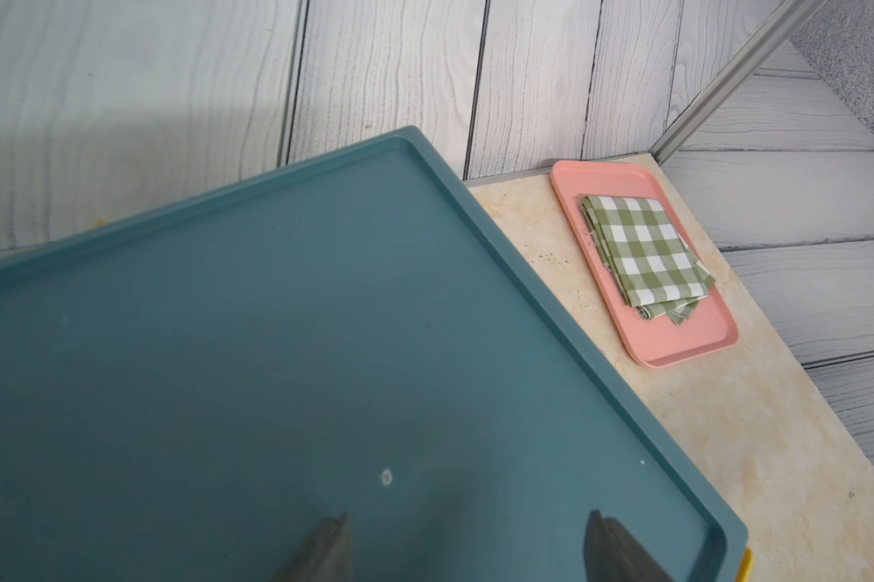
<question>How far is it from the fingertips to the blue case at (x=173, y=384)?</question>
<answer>around 82 mm</answer>
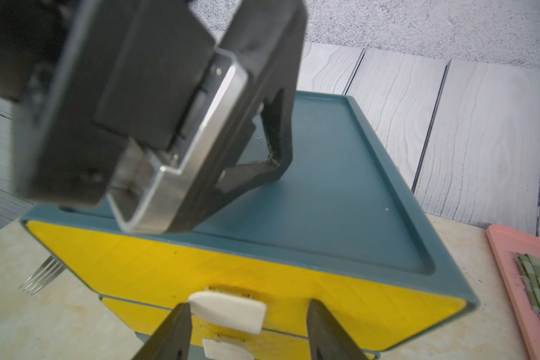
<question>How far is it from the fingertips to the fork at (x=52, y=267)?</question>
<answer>around 350 mm</answer>
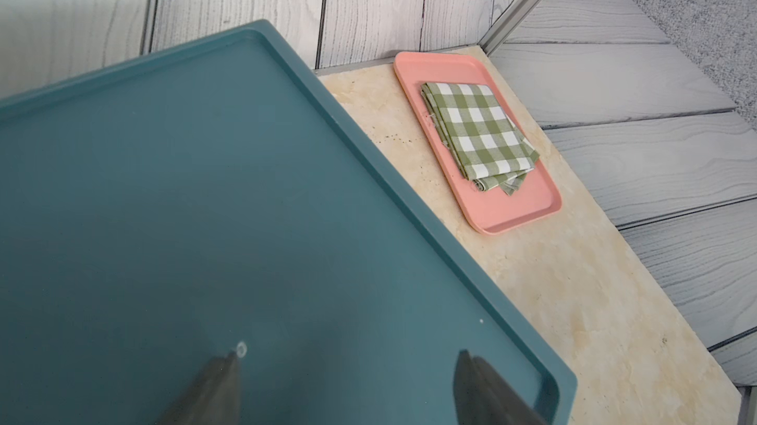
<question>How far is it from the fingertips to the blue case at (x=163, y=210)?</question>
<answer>around 69 mm</answer>
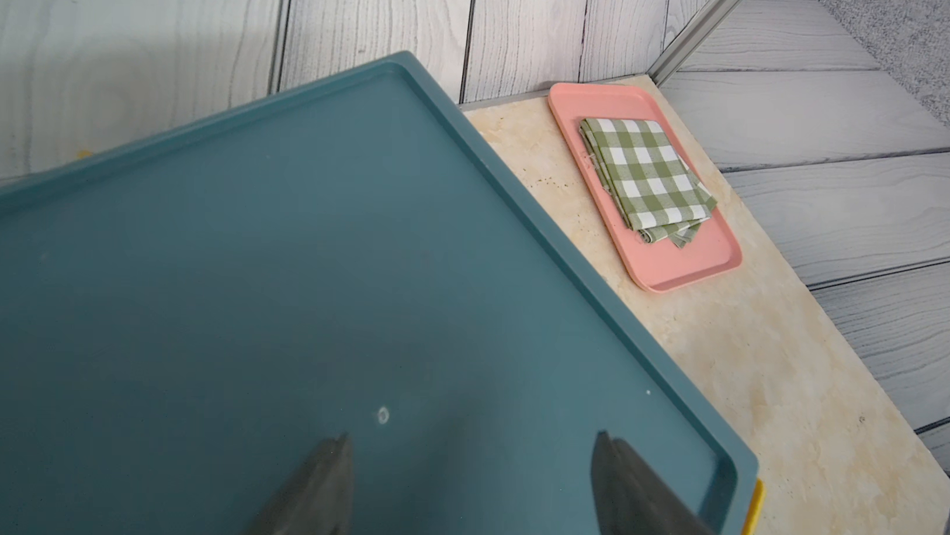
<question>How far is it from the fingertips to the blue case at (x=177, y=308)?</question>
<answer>around 81 mm</answer>
